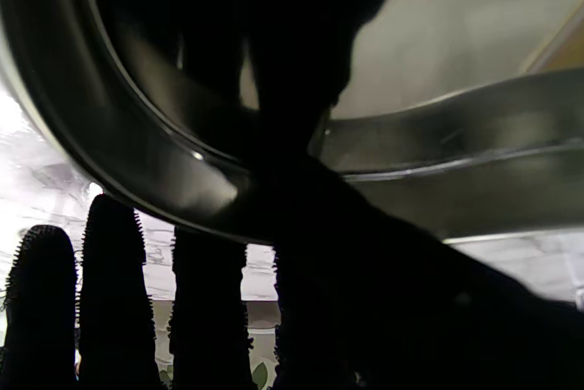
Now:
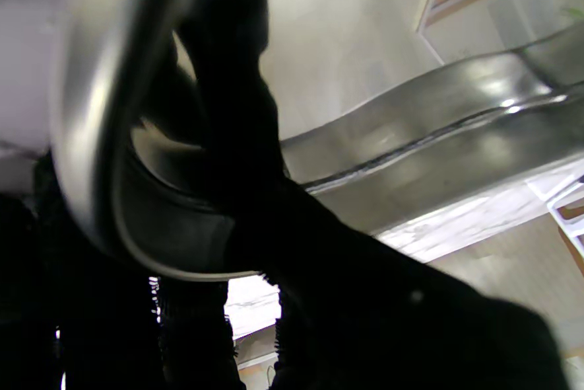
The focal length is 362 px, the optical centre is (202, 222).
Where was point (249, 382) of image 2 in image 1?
hidden
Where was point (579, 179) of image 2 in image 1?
out of view
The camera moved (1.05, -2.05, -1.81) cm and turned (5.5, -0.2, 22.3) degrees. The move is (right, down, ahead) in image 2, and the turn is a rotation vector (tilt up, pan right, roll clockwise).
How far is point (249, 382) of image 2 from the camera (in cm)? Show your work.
In image 1: hidden, so can't triangulate
Estimated depth ≈ 65.0 cm
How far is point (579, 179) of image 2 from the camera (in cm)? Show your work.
In image 1: out of view, so can't triangulate
Estimated depth ≈ 25.4 cm
